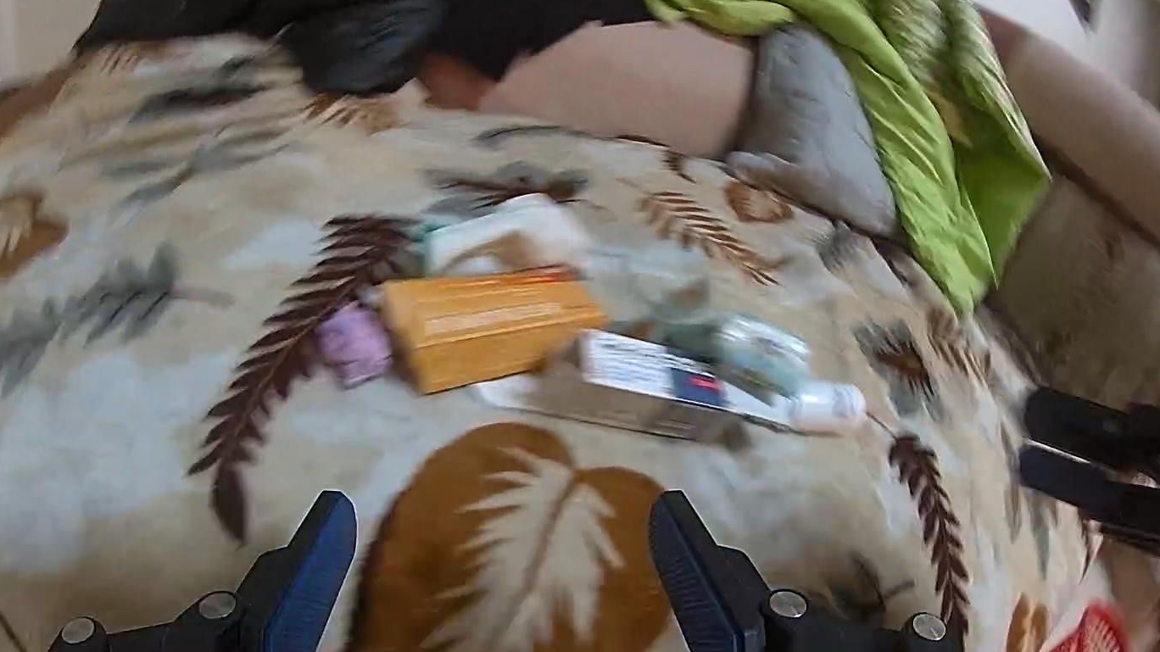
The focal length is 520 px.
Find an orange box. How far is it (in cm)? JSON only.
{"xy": [493, 327], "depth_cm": 23.0}
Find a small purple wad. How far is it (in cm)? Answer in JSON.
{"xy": [354, 345], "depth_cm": 21.2}
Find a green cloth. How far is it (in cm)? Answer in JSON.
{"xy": [886, 19], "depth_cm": 53.8}
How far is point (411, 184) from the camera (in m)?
0.372
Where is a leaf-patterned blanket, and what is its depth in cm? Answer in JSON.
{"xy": [83, 342], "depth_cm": 17.9}
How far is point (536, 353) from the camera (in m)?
0.236
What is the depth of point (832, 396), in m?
0.259
